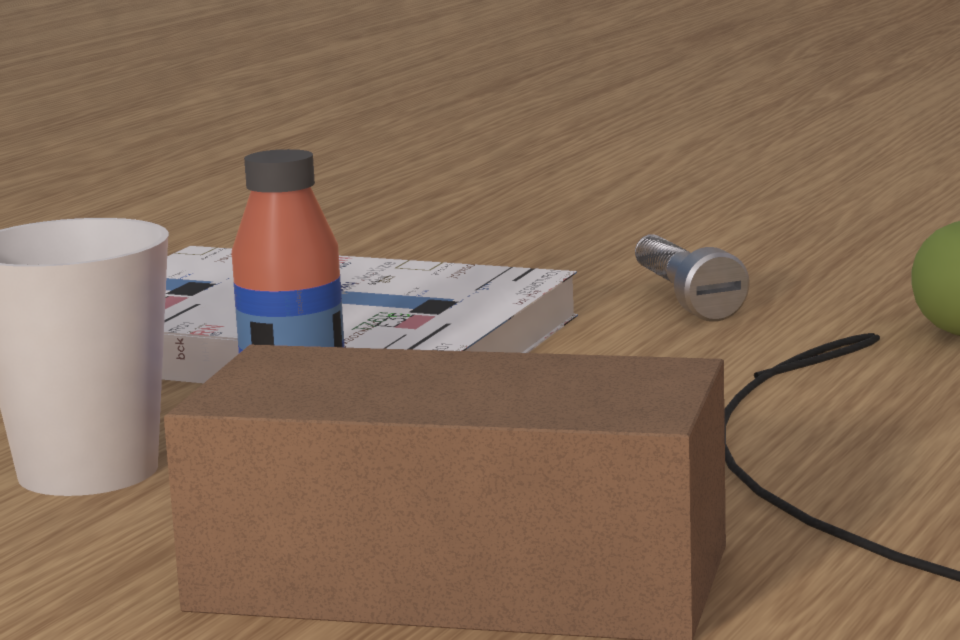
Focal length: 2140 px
the bolt @ x=698, y=276 real width	0.030 metres
the bolt @ x=698, y=276 distance from lens	1.131 metres
